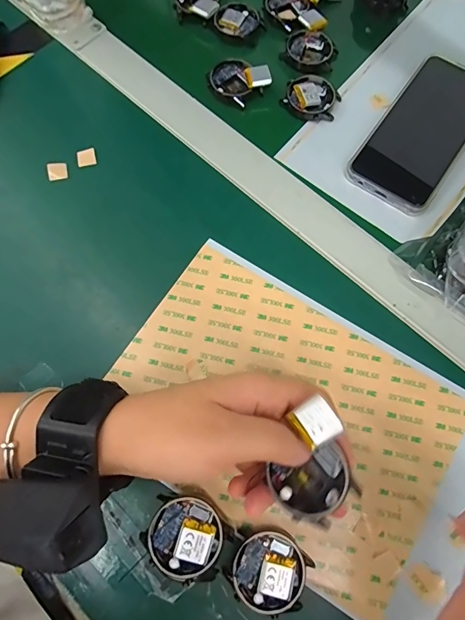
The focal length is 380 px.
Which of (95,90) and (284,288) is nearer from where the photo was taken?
(284,288)

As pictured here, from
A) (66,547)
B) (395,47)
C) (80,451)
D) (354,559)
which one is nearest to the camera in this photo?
(66,547)

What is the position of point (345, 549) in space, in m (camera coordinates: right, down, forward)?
(0.075, 0.158, 0.244)

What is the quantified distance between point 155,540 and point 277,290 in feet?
0.621

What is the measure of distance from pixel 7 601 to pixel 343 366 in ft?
1.166

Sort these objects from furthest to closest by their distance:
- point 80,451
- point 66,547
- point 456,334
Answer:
point 456,334
point 80,451
point 66,547

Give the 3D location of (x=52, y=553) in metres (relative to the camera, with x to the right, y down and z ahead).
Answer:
(-0.069, 0.095, 0.151)

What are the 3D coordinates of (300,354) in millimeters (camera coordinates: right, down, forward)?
(52, 34, 285)

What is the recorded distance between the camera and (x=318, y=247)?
1.020 ft

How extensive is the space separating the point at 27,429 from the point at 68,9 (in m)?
0.381

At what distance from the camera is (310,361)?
0.283 meters

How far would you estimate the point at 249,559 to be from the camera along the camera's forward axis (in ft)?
0.784

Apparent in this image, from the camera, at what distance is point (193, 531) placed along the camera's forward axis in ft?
0.776

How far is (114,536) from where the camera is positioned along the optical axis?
253 mm

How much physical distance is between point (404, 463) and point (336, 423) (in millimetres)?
102

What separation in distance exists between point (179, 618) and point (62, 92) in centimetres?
44.6

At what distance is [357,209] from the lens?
1.086 ft

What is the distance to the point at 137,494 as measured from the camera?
0.856 ft

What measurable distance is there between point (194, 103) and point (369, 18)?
0.728 ft

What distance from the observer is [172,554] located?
23.4 centimetres

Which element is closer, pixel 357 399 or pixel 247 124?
pixel 357 399

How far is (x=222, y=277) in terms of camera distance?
30.5 centimetres

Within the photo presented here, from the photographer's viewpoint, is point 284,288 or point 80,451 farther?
point 284,288
